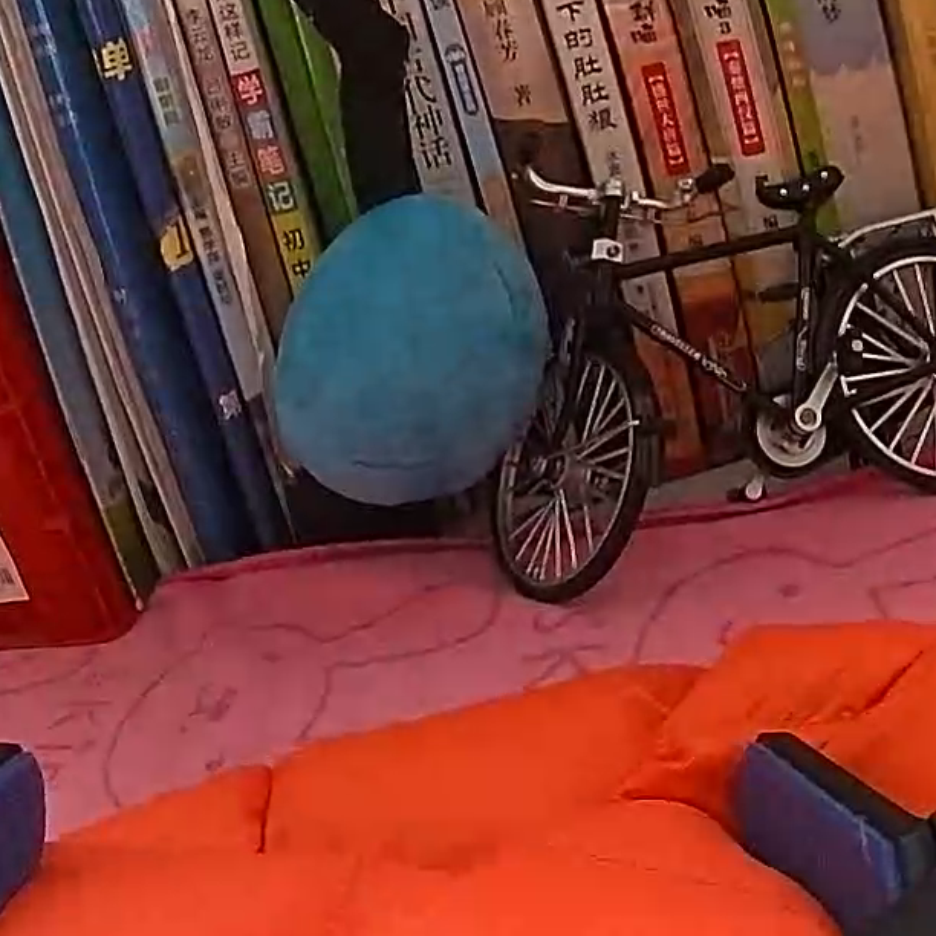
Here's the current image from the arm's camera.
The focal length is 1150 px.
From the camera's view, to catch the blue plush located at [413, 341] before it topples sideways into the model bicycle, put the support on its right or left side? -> right
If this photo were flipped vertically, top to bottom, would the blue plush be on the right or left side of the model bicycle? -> left
